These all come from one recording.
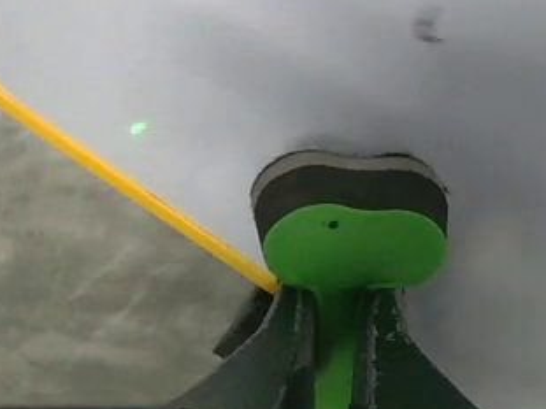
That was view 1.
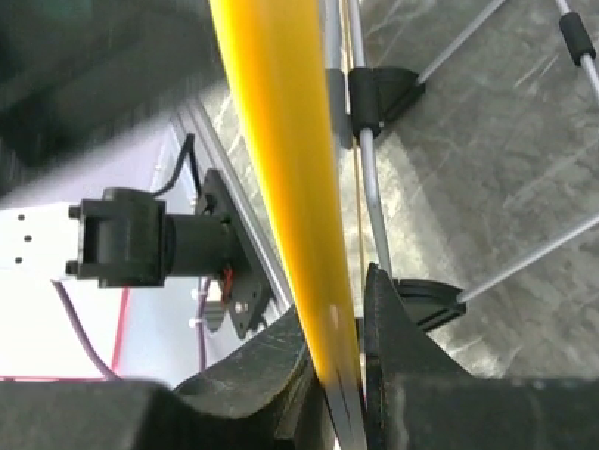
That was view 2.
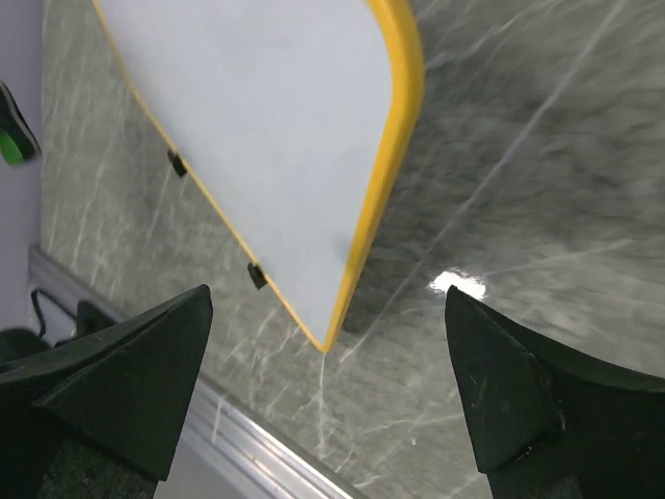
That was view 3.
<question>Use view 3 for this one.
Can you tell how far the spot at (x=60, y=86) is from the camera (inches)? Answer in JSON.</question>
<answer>{"estimate_in": 22.7}</answer>
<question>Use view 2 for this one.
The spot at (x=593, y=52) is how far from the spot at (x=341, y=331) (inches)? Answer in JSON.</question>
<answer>{"estimate_in": 9.1}</answer>
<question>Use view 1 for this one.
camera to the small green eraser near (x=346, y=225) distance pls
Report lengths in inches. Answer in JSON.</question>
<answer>{"estimate_in": 5.1}</answer>
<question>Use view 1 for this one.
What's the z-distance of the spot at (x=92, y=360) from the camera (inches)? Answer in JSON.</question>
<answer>{"estimate_in": 8.6}</answer>
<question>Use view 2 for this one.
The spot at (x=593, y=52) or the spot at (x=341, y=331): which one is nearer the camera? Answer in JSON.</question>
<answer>{"estimate": "spot at (x=341, y=331)"}</answer>
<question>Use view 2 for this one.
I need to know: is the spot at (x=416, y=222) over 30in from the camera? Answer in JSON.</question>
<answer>{"estimate": false}</answer>
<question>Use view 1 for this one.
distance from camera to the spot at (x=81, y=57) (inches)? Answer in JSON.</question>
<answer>{"estimate_in": 7.4}</answer>
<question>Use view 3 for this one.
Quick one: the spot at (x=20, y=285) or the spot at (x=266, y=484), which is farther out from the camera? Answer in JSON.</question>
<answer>{"estimate": "spot at (x=20, y=285)"}</answer>
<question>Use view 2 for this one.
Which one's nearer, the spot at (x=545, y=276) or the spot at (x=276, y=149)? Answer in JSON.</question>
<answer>{"estimate": "spot at (x=276, y=149)"}</answer>
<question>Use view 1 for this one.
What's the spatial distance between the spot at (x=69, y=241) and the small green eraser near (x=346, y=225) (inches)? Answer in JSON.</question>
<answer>{"estimate_in": 4.1}</answer>
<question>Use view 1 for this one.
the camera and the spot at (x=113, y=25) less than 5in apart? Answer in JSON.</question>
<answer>{"estimate": false}</answer>
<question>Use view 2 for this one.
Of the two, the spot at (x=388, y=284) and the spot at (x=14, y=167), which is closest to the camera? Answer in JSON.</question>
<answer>{"estimate": "spot at (x=388, y=284)"}</answer>
